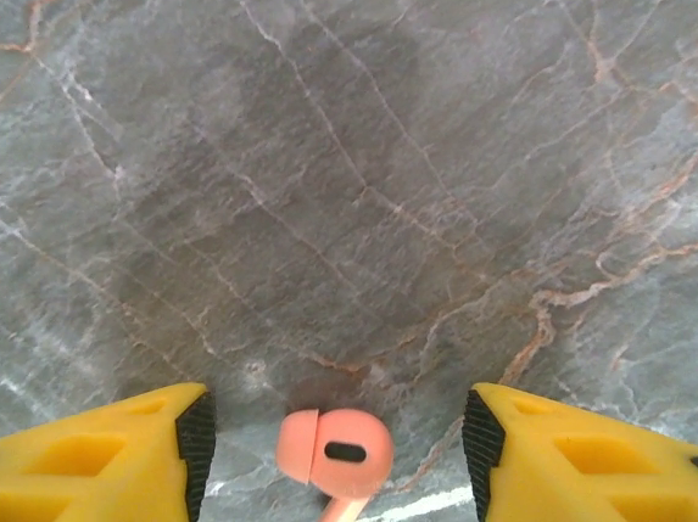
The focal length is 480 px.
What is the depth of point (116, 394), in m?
0.09
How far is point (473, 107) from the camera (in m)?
0.08
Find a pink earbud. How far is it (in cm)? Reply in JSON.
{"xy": [339, 449], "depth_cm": 8.6}
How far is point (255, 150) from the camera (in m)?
0.08
